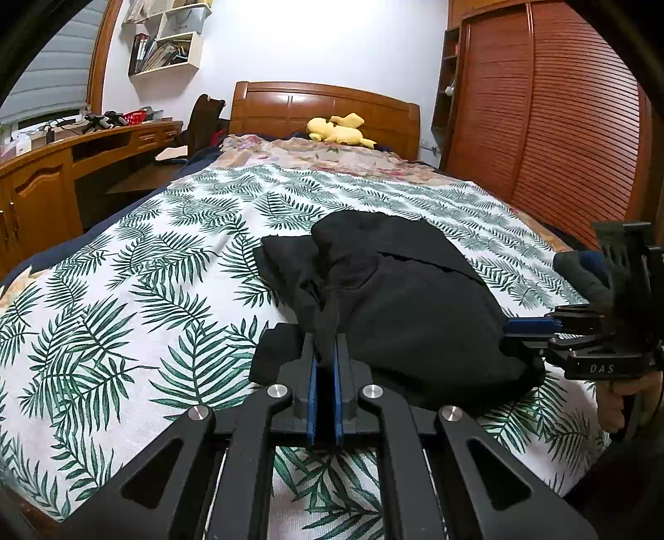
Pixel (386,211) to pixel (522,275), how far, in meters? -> 0.337
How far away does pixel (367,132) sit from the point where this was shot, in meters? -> 1.541
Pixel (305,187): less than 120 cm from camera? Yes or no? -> Yes
